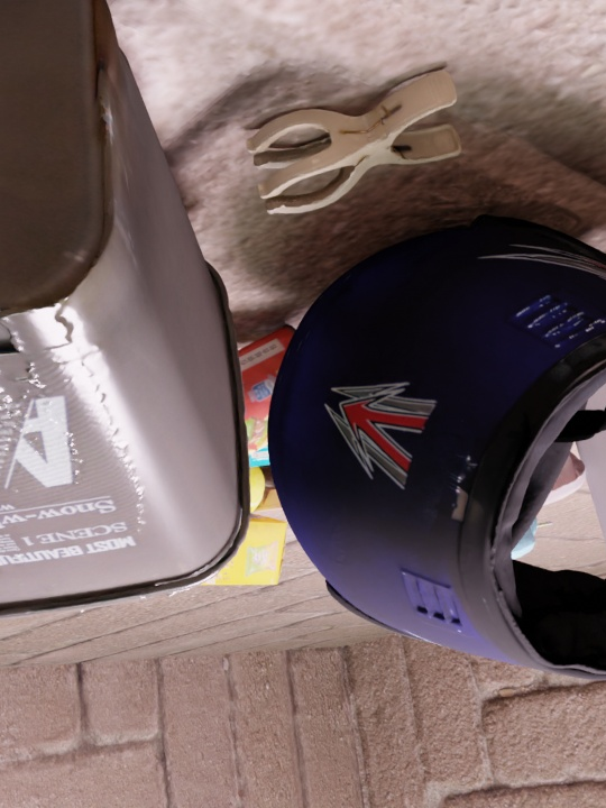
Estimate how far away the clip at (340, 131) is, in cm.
48.0
